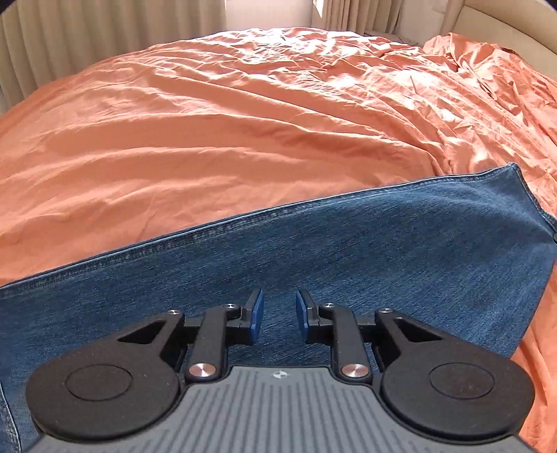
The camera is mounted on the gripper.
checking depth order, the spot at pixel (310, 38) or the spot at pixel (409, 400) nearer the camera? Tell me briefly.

The spot at pixel (409, 400), it seems.

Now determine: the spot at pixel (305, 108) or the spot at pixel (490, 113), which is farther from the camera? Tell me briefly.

The spot at pixel (490, 113).

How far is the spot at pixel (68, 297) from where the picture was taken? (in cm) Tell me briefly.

Looks like 16.7 centimetres.

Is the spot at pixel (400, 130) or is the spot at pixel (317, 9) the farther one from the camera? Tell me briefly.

the spot at pixel (317, 9)

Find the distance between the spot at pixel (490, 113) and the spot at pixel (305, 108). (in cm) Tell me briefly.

Close to 50.9 centimetres.

